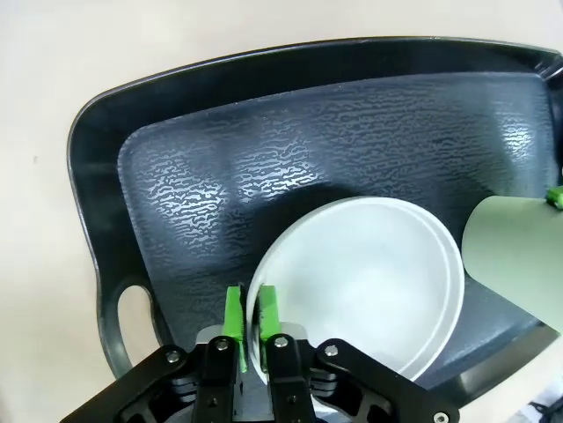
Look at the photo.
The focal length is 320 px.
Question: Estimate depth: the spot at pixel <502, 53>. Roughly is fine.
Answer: 17 centimetres

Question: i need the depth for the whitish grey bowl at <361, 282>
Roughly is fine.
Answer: 18 centimetres

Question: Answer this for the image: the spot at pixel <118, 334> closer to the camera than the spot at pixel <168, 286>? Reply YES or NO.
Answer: YES

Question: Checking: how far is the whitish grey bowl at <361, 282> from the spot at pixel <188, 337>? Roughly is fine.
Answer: 11 centimetres

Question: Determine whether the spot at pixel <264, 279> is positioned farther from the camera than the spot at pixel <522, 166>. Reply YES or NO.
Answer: NO

